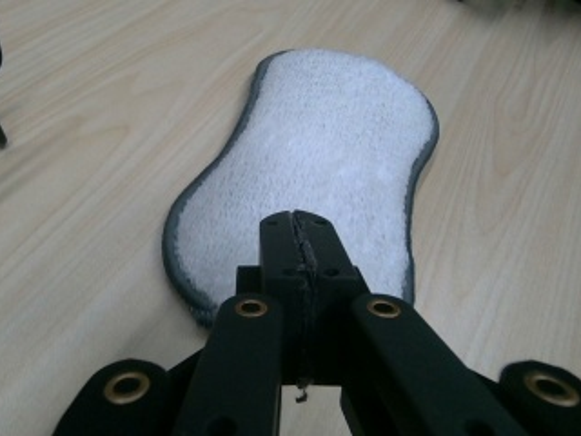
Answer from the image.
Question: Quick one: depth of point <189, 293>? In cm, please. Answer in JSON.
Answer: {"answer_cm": 14.3}

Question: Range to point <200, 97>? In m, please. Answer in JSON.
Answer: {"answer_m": 0.204}

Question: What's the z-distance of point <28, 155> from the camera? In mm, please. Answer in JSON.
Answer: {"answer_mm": 164}

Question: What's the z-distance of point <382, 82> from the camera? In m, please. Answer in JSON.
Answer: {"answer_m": 0.223}

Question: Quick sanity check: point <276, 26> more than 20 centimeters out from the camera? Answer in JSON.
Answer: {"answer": true}

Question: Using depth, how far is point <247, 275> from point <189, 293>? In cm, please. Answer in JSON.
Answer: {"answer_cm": 6.5}

